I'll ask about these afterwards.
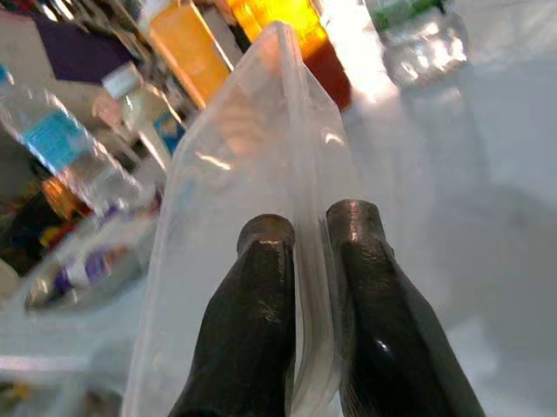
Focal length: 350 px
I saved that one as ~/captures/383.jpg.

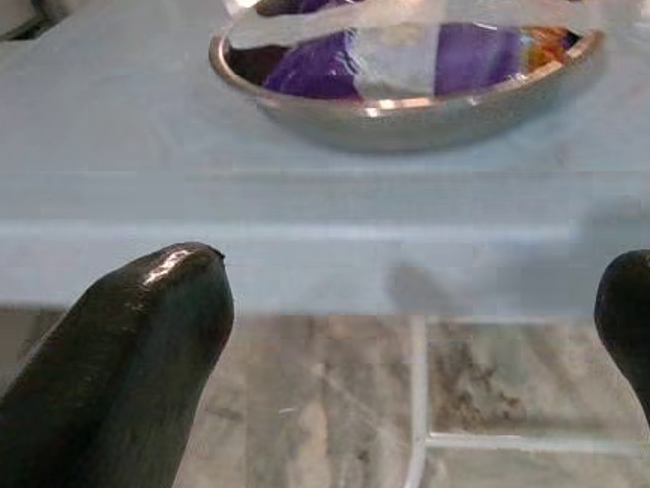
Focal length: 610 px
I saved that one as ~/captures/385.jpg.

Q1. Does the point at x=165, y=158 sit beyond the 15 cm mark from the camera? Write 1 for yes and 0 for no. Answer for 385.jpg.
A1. 1

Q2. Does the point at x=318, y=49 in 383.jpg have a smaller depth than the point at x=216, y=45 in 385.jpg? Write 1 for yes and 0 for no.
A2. 0

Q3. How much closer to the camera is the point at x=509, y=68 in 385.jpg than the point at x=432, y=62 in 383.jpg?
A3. 4.8 cm

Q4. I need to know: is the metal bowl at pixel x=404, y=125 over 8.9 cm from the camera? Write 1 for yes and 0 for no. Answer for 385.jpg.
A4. 1

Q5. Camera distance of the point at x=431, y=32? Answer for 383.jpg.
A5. Around 25.3 cm

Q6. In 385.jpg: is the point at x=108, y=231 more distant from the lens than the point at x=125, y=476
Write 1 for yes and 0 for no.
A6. 1

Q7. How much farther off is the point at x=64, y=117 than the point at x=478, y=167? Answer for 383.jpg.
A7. Around 23.8 cm

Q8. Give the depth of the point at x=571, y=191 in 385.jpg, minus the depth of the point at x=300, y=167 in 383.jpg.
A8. 8.5 cm

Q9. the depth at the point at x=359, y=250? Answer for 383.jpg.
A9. Around 7.4 cm

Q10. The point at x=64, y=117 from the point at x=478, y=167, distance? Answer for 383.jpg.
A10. Around 43.6 cm

